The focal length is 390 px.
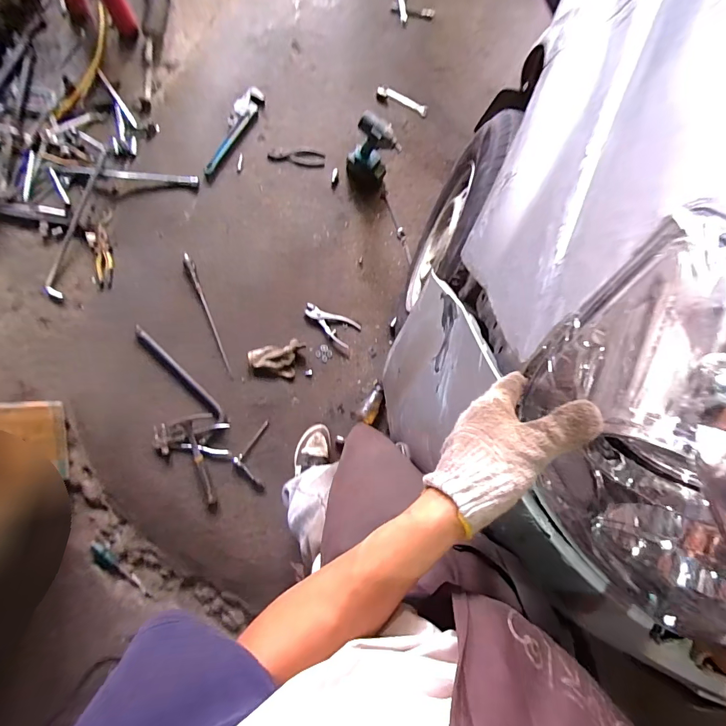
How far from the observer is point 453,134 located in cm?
149.3

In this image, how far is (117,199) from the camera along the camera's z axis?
1.32 m

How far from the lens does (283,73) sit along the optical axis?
55.55 inches

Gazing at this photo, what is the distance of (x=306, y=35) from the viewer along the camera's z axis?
1.42 metres

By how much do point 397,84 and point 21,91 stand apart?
126.5cm

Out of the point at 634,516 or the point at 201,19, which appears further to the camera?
the point at 201,19

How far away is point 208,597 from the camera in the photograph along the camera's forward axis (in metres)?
1.35

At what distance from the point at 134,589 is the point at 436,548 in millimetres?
1543

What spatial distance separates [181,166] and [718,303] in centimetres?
154.9

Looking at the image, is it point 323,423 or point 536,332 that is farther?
point 323,423

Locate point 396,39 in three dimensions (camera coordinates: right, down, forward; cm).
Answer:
(12.7, -123.2, 147.9)

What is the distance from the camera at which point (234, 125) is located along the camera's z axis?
133.5cm

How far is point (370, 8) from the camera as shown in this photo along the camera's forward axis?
146.8 centimetres

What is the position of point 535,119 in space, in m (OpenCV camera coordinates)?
(0.233, -0.328, 0.525)

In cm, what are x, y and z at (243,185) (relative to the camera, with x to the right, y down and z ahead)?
(-41.9, -62.0, 136.0)

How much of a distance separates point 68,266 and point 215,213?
0.51m

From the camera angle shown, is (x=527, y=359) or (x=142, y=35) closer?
(x=527, y=359)

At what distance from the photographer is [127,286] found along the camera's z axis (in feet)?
4.31

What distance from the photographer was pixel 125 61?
133.9cm

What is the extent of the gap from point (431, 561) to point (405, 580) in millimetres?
26

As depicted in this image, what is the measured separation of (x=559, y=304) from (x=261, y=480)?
1.18m
